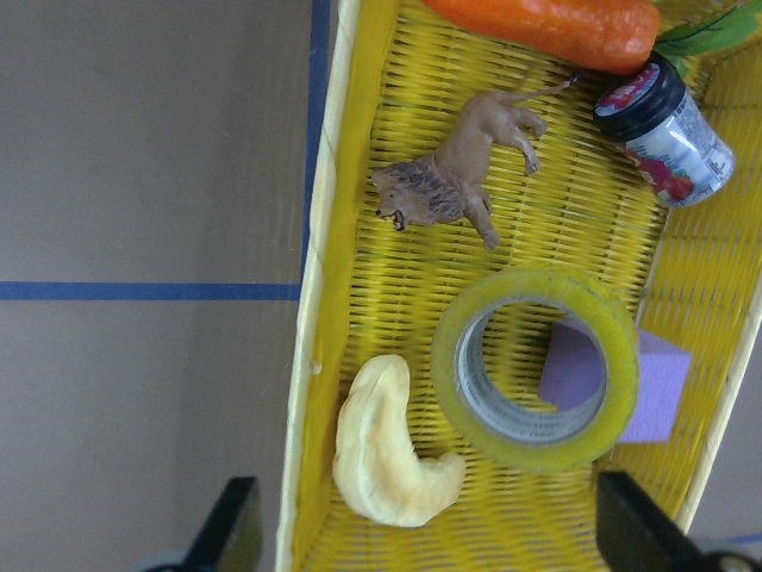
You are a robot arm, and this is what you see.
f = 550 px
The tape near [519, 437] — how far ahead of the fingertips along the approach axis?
About 12.4 centimeters, forward only.
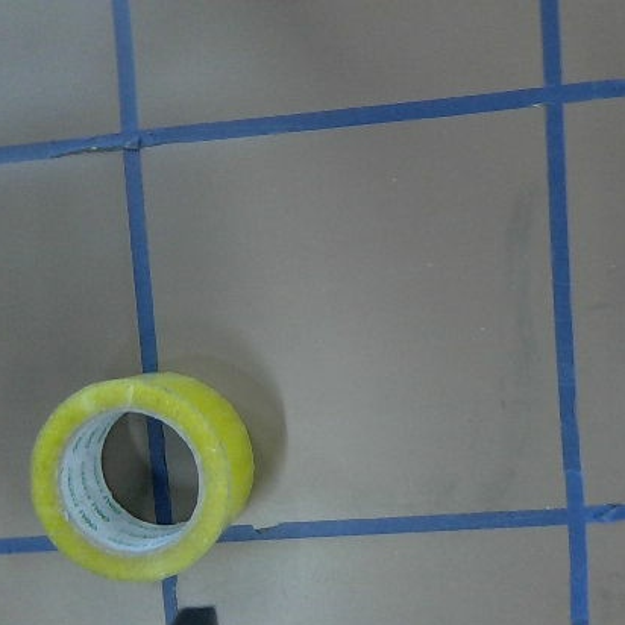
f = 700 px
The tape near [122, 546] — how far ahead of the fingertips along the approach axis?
About 21.7 centimeters, forward only.
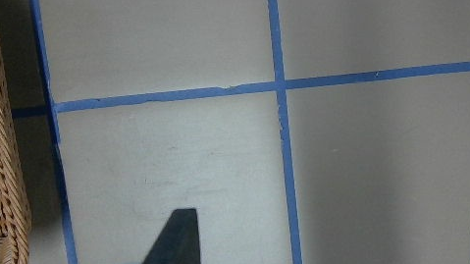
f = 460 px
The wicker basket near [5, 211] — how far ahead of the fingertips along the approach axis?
About 24.4 centimeters, forward only.
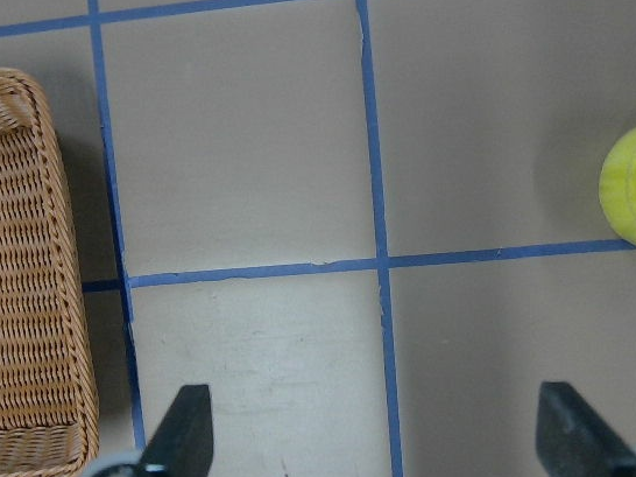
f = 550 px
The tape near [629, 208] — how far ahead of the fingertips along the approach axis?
About 27.4 centimeters, forward only.
